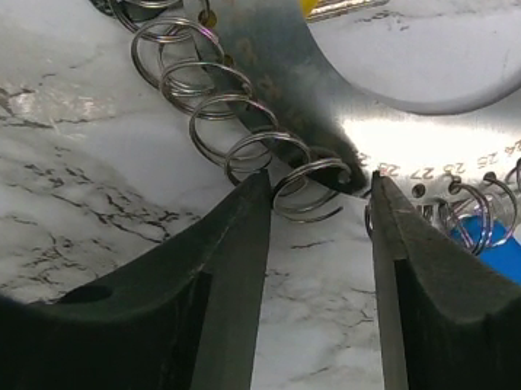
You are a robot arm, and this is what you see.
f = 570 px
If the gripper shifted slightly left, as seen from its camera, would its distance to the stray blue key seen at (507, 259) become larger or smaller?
Larger
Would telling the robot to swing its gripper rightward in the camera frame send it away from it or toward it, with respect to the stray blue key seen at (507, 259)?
Toward it
